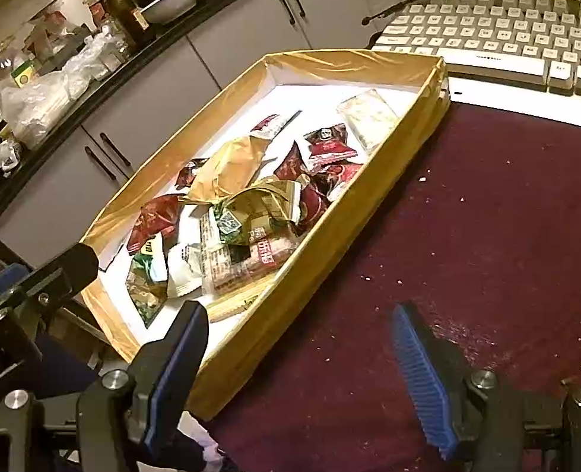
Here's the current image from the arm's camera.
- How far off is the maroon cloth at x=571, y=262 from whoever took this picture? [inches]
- 6.2 inches.
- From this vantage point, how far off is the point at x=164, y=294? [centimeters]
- 26.7 centimeters.
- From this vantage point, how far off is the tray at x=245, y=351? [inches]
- 7.4 inches.
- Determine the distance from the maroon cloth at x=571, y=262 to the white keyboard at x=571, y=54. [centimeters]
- 18.6 centimeters.
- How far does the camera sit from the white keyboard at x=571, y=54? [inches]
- 8.1 inches.
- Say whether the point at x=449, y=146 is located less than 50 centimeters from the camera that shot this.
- Yes.
